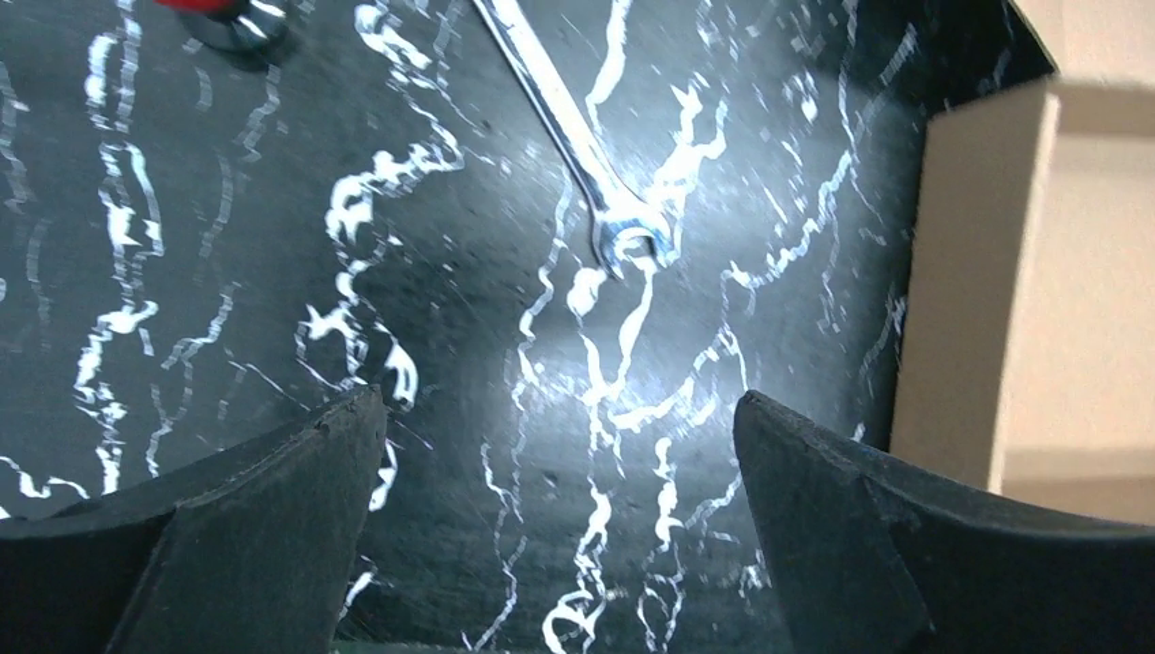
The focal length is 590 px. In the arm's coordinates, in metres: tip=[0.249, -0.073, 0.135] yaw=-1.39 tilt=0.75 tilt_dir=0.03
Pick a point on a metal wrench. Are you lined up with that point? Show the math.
Metal wrench: at (627, 221)
Spot straight below the gripper: (524, 336)
Error right in the picture ≈ 0.045 m
Error up in the picture ≈ 0.052 m
Picture right, in the arm's axes = (cos(yaw), sin(yaw)) = (cos(-1.39), sin(-1.39)) = (0.180, -0.984)
Picture up, in the arm's axes = (-sin(yaw), cos(yaw)) = (0.984, 0.180)
Move = error right × picture right + error up × picture up = 0.045 × (0.180, -0.984) + 0.052 × (0.984, 0.180) = (0.059, -0.035) m
Goal = tip + move = (0.249, -0.073) + (0.059, -0.035) = (0.308, -0.108) m
Distance to move = √(0.059² + (-0.035)²) = 0.069 m
Lined up (within 0.02 m)? 0.069 ≥ 0.02, so no
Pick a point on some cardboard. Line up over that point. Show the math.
Cardboard: at (1024, 405)
Spot straight below the gripper: (524, 336)
Error right in the picture ≈ 0.261 m
Error up in the picture ≈ -0.040 m
Picture right, in the arm's axes = (cos(yaw), sin(yaw)) = (cos(-1.39), sin(-1.39)) = (0.180, -0.984)
Picture up, in the arm's axes = (-sin(yaw), cos(yaw)) = (0.984, 0.180)
Move = error right × picture right + error up × picture up = 0.261 × (0.180, -0.984) + (-0.040) × (0.984, 0.180) = (0.008, -0.264) m
Goal = tip + move = (0.249, -0.073) + (0.008, -0.264) = (0.257, -0.337) m
Distance to move = √(0.008² + (-0.264)²) = 0.264 m
Already lined up (within 0.02 m)? 0.264 ≥ 0.02, so no
